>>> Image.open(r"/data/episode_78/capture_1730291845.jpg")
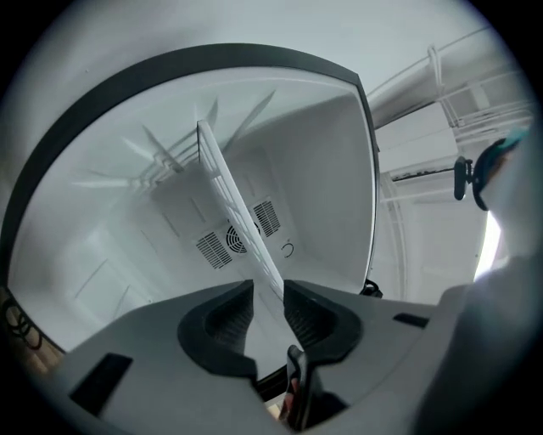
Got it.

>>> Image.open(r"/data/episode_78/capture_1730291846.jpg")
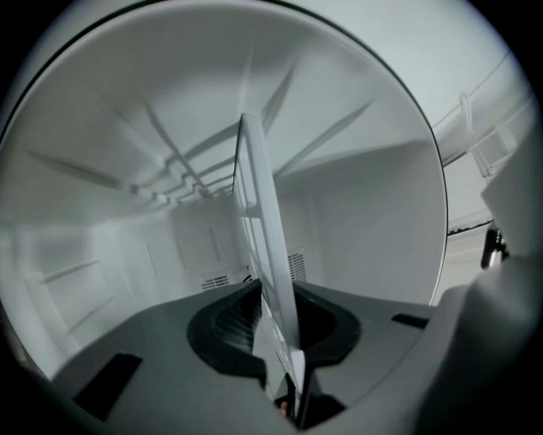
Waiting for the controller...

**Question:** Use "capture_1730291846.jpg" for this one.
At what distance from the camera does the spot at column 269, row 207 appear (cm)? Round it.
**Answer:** 6

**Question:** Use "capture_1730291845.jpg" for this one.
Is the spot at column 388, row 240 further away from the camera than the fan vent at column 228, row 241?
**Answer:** yes

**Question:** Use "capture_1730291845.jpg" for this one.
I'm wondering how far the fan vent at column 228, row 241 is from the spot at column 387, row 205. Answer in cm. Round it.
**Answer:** 271

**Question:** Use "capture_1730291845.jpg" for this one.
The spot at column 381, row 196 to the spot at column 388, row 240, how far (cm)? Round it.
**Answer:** 112

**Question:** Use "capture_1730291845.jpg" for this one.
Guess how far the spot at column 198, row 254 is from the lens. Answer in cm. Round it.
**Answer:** 25

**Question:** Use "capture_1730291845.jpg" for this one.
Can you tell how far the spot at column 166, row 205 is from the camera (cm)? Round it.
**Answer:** 20

